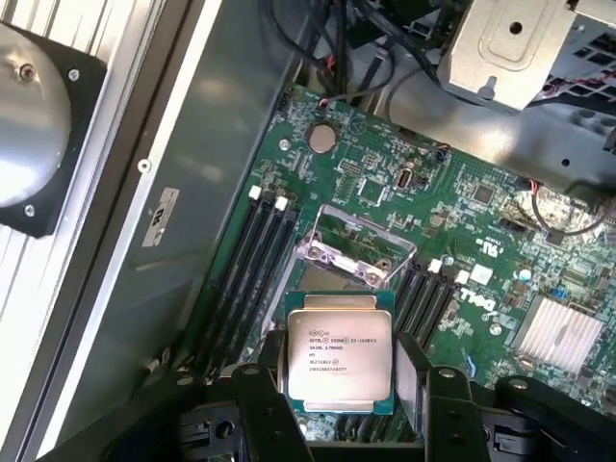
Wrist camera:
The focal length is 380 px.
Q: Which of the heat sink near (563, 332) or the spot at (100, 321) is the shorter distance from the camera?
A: The spot at (100, 321)
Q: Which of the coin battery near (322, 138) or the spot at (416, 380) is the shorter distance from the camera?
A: The spot at (416, 380)
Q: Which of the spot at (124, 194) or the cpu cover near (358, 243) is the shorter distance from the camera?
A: The spot at (124, 194)
